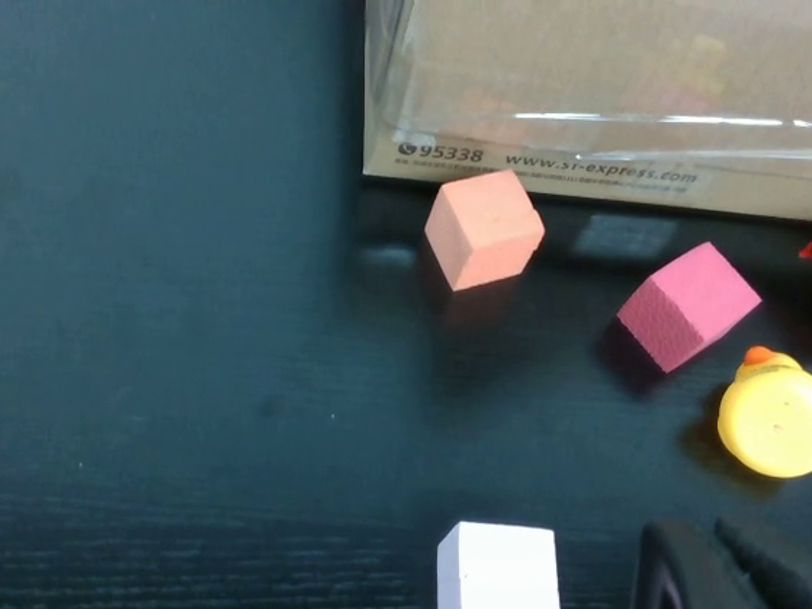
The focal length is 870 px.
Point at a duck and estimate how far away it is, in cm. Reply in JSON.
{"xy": [776, 419], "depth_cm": 35.9}
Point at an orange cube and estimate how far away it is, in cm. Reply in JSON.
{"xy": [482, 228], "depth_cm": 37.5}
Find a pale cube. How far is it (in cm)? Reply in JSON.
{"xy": [497, 582], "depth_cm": 30.5}
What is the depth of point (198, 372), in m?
0.361
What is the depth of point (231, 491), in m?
0.339
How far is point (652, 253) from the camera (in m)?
0.427
